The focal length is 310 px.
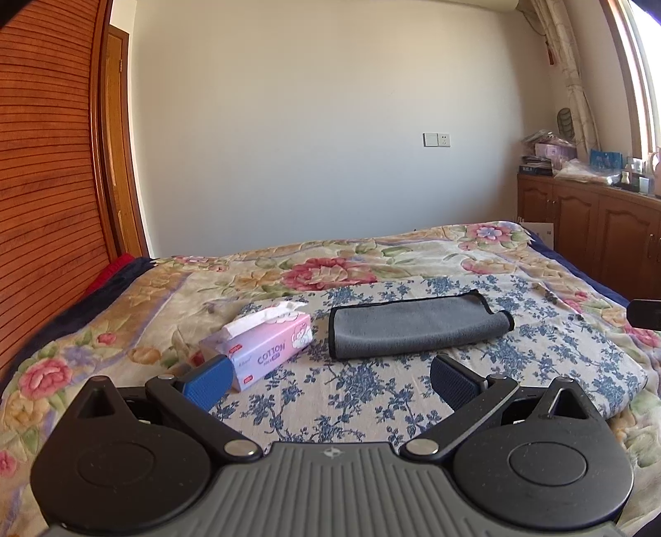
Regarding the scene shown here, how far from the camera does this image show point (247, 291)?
0.803m

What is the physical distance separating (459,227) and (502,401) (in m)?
1.137

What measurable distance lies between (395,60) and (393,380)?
1.860 metres

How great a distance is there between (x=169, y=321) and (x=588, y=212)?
176.3 centimetres

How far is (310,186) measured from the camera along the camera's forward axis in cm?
175.8

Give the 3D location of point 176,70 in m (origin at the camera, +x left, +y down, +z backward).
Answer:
(1.007, -1.380, -1.417)

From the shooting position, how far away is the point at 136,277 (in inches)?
31.98

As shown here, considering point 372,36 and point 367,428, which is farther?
point 372,36

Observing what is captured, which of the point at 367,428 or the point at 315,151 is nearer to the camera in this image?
the point at 367,428

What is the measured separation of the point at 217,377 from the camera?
0.123 m

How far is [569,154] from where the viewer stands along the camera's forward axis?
4.300 feet

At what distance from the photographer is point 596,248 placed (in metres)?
1.078

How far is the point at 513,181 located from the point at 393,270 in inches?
59.16

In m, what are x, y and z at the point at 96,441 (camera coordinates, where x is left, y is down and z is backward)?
(0.057, 0.037, -0.050)

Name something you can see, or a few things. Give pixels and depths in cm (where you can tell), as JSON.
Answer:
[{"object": "floral cover", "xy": [330, 264], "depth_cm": 94.4}, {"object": "grey towel", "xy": [417, 324], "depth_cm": 50.7}, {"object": "wooden wardrobe", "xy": [45, 165]}, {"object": "pink tissue box", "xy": [264, 347], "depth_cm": 41.3}, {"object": "blue-flowered cloth", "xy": [330, 396], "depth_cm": 37.2}]

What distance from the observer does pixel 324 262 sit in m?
0.957

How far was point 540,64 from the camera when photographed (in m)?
1.370

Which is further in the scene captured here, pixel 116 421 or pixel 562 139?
pixel 562 139
